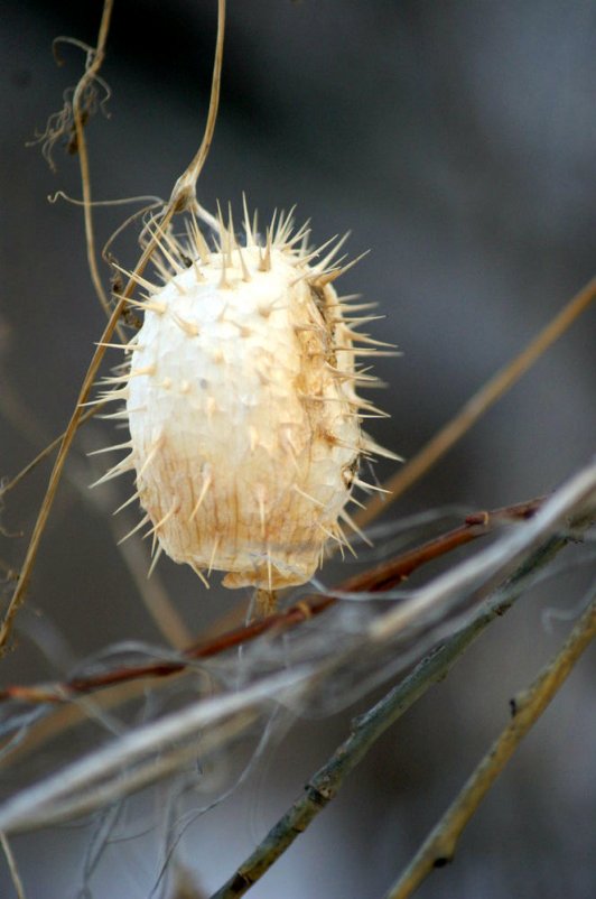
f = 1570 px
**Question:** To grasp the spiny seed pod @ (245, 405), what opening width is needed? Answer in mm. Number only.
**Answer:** 34

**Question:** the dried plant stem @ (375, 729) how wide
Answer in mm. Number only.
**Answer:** 3

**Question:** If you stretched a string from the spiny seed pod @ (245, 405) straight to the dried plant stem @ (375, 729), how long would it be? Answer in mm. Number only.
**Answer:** 42

